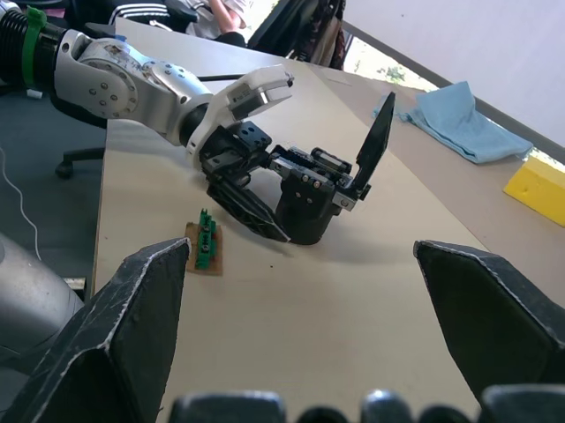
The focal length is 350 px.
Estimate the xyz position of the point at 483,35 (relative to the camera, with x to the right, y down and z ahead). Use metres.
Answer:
(0.465, -0.406, 0.791)

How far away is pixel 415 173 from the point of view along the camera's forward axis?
473 mm

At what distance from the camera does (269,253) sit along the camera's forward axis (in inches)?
10.72

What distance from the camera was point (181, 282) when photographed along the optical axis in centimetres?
9.7

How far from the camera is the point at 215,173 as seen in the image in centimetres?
26.2

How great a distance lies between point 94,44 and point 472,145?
579mm

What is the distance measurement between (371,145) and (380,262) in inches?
4.48

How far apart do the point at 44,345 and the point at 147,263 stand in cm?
39.8

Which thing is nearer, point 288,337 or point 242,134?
point 288,337

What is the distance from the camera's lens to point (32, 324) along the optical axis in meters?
0.351

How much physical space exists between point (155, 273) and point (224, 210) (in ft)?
0.729

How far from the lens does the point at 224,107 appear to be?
26.9 cm

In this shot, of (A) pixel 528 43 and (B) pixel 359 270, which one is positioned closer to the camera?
(B) pixel 359 270

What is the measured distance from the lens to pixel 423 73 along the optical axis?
899 millimetres

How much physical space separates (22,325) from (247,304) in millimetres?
272

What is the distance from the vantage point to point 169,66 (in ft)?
0.960

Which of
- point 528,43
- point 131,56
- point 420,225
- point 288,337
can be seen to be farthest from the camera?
point 528,43

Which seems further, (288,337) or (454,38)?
(454,38)

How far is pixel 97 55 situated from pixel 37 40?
0.131 ft

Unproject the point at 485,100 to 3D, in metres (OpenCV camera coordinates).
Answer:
(0.461, -0.250, 0.774)

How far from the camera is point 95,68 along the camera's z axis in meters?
0.264

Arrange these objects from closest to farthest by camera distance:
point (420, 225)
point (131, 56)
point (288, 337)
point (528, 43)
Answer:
1. point (288, 337)
2. point (131, 56)
3. point (420, 225)
4. point (528, 43)

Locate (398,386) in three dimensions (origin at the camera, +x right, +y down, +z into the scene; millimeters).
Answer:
(70, 107, 208)
